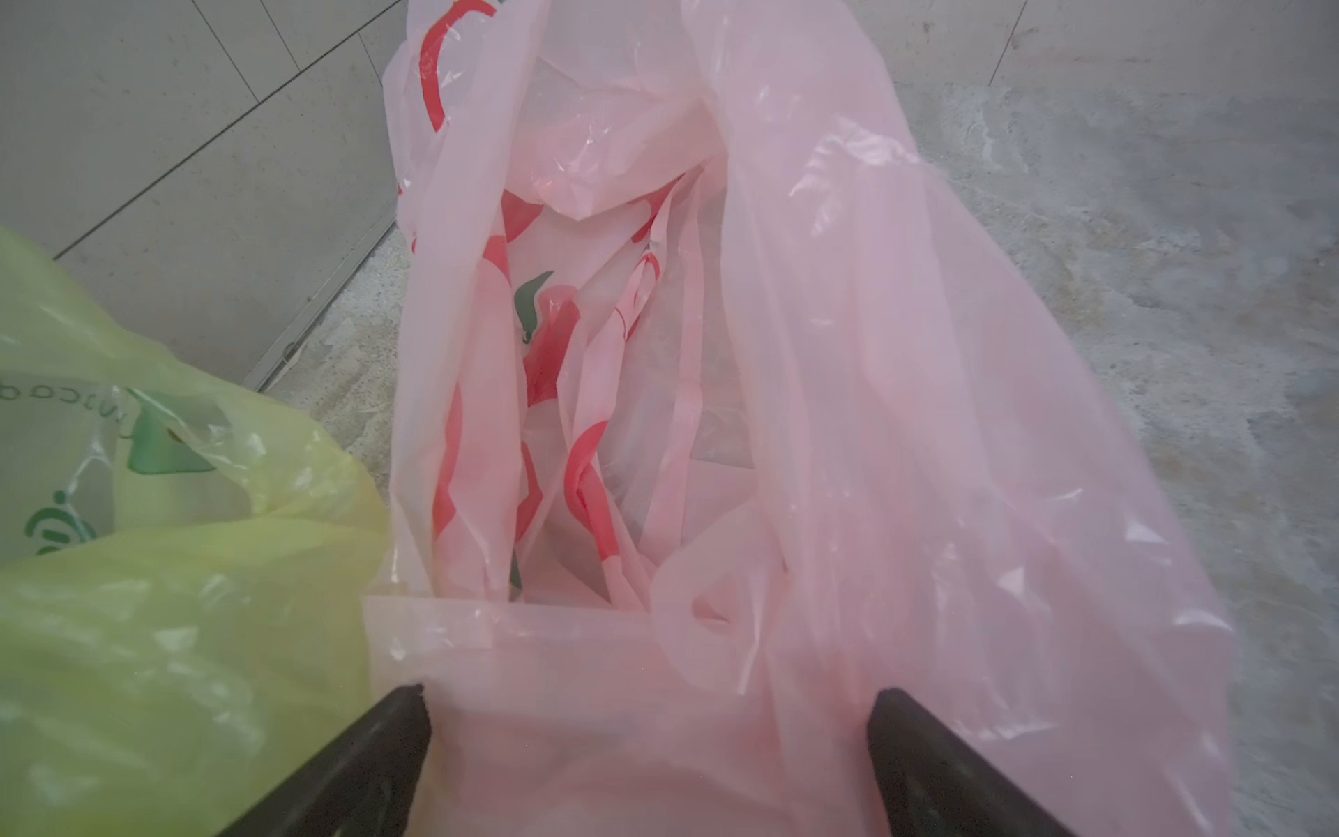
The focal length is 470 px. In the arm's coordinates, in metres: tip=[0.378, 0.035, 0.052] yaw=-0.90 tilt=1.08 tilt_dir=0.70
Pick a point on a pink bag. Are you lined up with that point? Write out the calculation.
Pink bag: at (708, 486)
Where the gripper would land, going straight down: (664, 724)
Offset right in the picture ≈ 0.018 m
Offset up in the picture ≈ 0.069 m
Picture right, in the arm's axes = (cos(yaw), sin(yaw)) = (cos(-0.90), sin(-0.90)) = (0.622, -0.783)
Picture up, in the arm's axes = (-sin(yaw), cos(yaw)) = (0.783, 0.622)
Move = offset right × picture right + offset up × picture up = 0.018 × (0.622, -0.783) + 0.069 × (0.783, 0.622) = (0.065, 0.029) m
New position = tip + move = (0.378, 0.035) + (0.065, 0.029) = (0.443, 0.064) m
Distance to move = √(0.065² + 0.029²) = 0.071 m
Lined up (within 0.02 m)? 0.071 ≥ 0.02, so no
